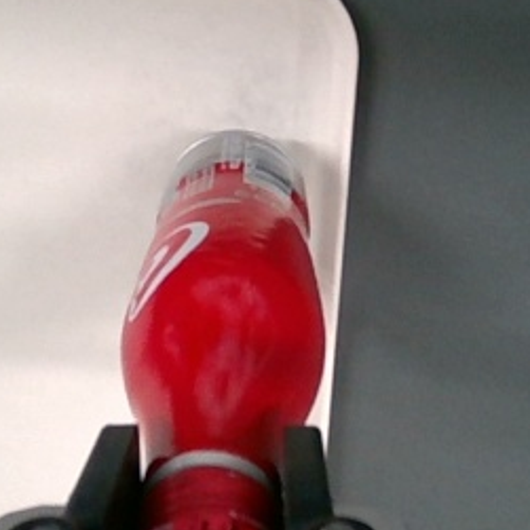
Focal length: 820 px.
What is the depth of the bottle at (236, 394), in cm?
17.9
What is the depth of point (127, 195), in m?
0.333
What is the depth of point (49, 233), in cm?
33.8
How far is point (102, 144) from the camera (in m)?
0.330
